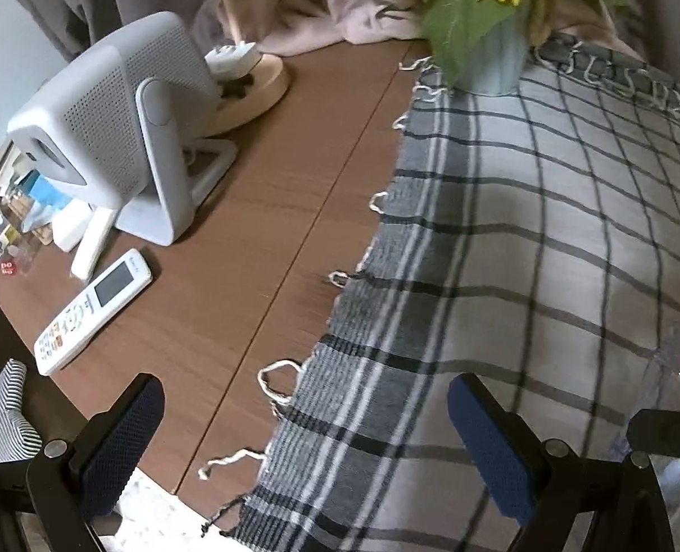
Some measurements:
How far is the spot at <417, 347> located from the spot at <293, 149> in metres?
0.235
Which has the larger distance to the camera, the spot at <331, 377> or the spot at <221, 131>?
spot at <221, 131>
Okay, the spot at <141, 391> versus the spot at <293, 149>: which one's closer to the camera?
spot at <141, 391>
